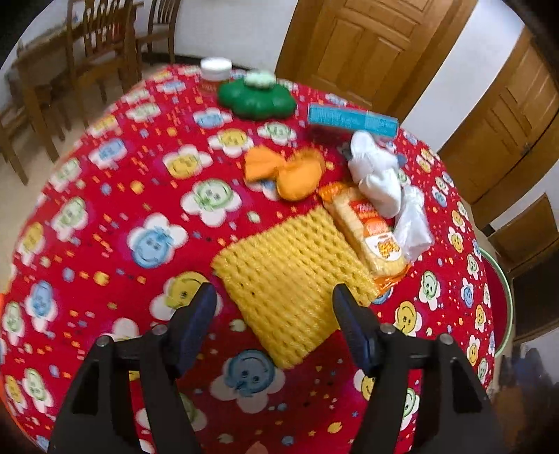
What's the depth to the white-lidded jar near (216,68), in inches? 7.7 in
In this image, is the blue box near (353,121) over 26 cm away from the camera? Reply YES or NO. NO
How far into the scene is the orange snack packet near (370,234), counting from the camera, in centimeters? 14.1 cm
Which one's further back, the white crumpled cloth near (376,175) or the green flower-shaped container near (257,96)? the green flower-shaped container
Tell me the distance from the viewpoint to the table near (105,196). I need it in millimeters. 127 mm
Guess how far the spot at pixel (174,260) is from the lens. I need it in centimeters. 12.3 cm
